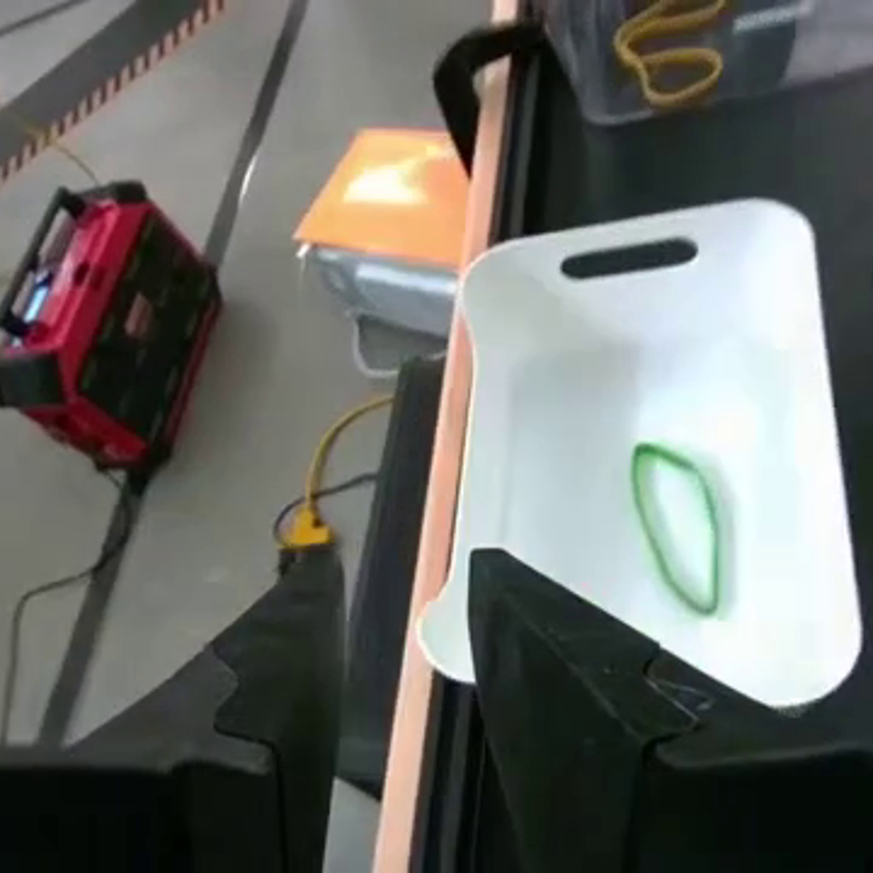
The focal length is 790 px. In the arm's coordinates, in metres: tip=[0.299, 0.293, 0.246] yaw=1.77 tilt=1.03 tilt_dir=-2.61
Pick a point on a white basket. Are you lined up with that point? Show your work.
White basket: pixel (665, 355)
Where the gripper would land if lowered straight down: (682, 822)
Gap right in the picture ≈ 0.040 m (measured in the arm's xy plane; from this camera angle, the point appears left of the landing spot)
Gap up in the picture ≈ 0.195 m
Picture right, in the arm's axes = (cos(yaw), sin(yaw)) = (cos(1.77), sin(1.77)) = (-0.198, 0.980)
Picture up, in the arm's axes = (-sin(yaw), cos(yaw)) = (-0.980, -0.198)
Move = gap right * picture right + gap up * picture up = 0.040 * (-0.198, 0.980) + 0.195 * (-0.980, -0.198) = (-0.199, 0.001) m
New position = tip + move = (0.299, 0.293) + (-0.199, 0.001) = (0.100, 0.294) m
Distance to move = sqrt((-0.199)^2 + 0.001^2) = 0.199 m
Lined up (within 0.02 m)? 0.199 >= 0.02, so no
